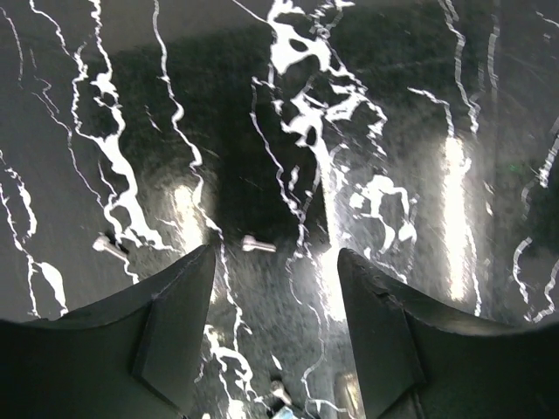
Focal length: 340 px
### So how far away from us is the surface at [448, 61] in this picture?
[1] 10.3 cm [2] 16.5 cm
2

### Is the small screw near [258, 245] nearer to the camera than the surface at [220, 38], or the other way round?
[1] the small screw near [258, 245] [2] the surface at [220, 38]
2

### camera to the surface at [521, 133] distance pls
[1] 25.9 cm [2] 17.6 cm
2

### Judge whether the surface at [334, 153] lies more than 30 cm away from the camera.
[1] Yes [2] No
2

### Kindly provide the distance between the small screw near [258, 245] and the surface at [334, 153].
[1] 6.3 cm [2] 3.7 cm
1

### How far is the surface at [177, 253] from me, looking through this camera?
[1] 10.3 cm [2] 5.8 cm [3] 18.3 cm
3

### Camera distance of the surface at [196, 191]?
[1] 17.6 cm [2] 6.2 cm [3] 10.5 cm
1

